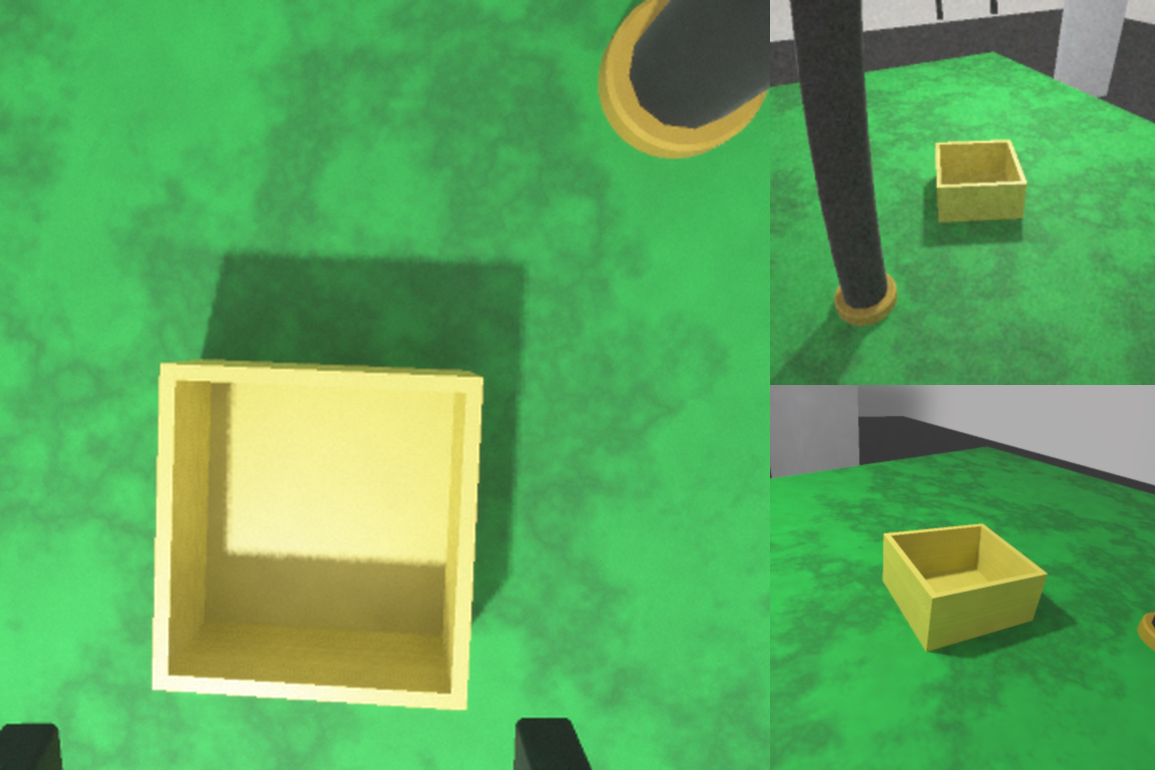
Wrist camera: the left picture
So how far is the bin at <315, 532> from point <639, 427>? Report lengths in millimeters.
204 mm
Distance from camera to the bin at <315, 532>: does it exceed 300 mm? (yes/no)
yes
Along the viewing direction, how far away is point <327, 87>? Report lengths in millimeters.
461 mm
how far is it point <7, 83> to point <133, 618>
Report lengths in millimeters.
338 mm
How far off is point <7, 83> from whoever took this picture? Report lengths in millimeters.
463 mm
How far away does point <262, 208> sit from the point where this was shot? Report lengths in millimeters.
466 mm
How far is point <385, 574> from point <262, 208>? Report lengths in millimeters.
235 mm
